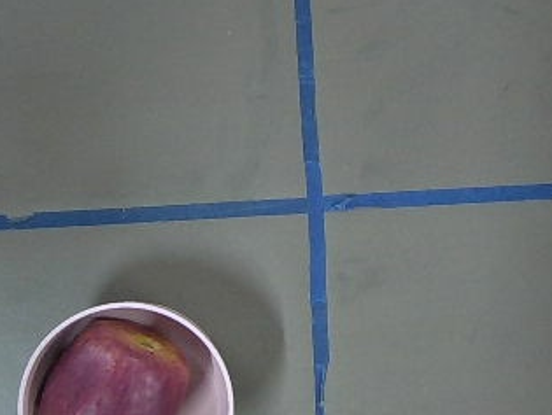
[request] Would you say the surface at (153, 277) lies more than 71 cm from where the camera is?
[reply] No.
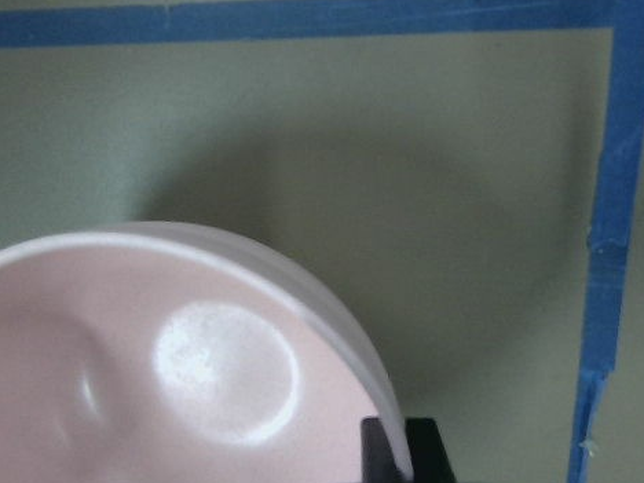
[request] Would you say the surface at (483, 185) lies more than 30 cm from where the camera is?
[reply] No.
